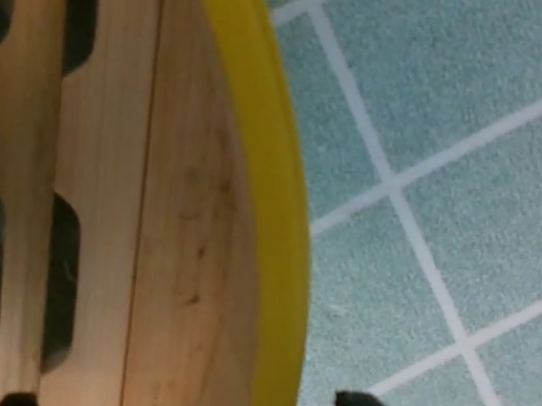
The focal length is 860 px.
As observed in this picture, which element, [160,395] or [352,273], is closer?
[160,395]

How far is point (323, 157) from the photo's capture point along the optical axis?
16.2cm

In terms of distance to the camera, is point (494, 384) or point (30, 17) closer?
point (30, 17)

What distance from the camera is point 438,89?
0.16 m

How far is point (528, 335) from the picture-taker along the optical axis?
17.9 cm

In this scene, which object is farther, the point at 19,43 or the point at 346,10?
the point at 346,10

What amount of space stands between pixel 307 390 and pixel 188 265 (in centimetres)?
5.1

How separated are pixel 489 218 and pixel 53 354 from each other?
0.09 meters

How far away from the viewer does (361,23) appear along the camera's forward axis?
0.16 m

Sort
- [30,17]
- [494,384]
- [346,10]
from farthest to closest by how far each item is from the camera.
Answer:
[494,384], [346,10], [30,17]

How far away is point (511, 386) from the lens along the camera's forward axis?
18.2cm

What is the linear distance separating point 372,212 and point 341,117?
19 millimetres

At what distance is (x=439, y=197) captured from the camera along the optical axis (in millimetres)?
168

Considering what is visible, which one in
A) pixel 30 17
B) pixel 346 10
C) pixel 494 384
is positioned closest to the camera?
pixel 30 17

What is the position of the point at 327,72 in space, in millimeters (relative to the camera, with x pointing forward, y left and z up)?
(158, -10, 23)

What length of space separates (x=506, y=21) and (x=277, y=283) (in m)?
0.08

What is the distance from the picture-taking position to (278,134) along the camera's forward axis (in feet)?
0.33

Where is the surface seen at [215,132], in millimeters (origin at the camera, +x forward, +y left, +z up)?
(131, 8, 11)

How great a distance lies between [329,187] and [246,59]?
67 mm

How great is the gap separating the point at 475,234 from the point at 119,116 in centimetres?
7.8

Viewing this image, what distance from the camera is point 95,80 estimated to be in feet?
0.41

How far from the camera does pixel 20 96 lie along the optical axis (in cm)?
12.5

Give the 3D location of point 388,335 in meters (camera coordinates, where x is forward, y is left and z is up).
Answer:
(0.174, -0.023, -0.026)
